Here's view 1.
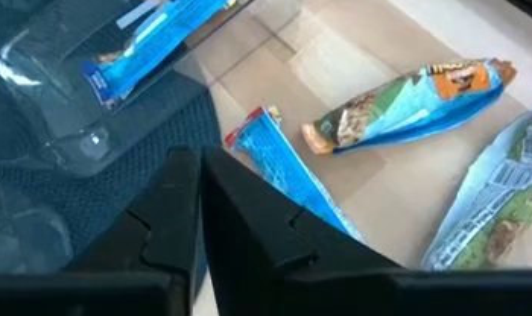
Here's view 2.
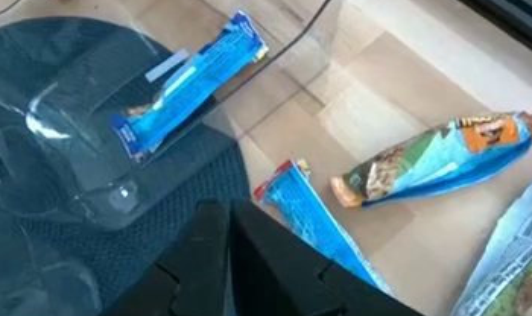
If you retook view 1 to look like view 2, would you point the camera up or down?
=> Up
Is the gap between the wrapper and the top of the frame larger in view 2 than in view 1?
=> Yes
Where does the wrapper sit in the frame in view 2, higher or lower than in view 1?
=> Lower
